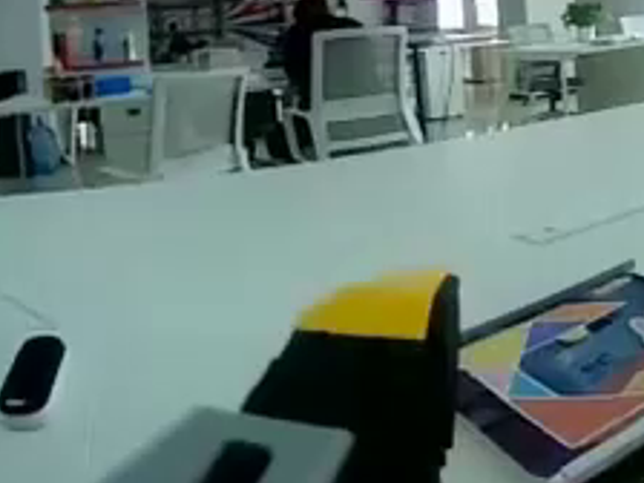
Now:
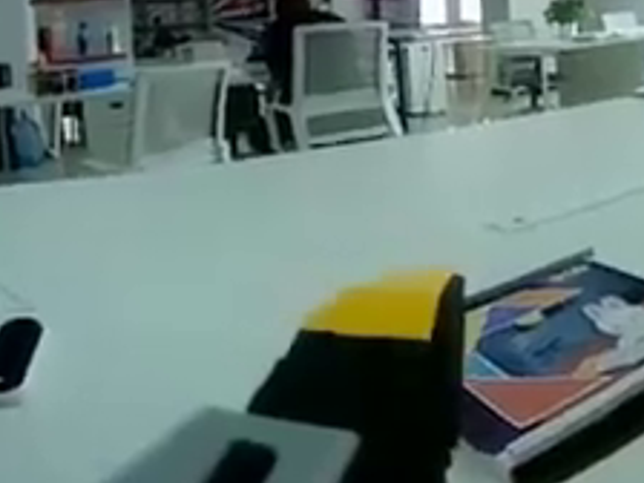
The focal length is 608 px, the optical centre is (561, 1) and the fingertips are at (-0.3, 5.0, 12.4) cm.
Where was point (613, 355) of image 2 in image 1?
out of view
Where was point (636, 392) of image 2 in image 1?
out of view
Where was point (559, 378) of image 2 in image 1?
[608, 395]
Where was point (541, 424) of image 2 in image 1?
[595, 445]
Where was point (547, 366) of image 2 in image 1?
[596, 383]
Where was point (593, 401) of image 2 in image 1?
out of view
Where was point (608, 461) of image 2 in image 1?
out of view
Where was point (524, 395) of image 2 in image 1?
[573, 414]
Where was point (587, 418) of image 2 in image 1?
[642, 438]
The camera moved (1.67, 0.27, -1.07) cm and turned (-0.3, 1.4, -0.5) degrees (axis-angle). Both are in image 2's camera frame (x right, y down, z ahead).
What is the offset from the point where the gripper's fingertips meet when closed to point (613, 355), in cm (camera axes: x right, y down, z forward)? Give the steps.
Match in image 1: out of view, so can't triangulate
Depth by eye ≈ 32.7 cm
Right of the camera ≈ 3.2 cm
Down from the camera ≈ 21.7 cm
From the fingertips = (right, down, depth) - fingertips = (3.2, 21.7, 32.7) - (-0.3, 5.0, 12.4) = (3.5, 16.7, 20.3) cm
Would the fingertips close on that exact spot? no
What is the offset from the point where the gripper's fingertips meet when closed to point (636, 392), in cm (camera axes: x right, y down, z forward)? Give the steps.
Match in image 1: out of view, so can't triangulate
Depth by eye ≈ 28.5 cm
Right of the camera ≈ 4.2 cm
Down from the camera ≈ 21.7 cm
From the fingertips = (right, down, depth) - fingertips = (4.2, 21.7, 28.5) - (-0.3, 5.0, 12.4) = (4.5, 16.7, 16.1) cm
Would the fingertips close on that exact spot? no
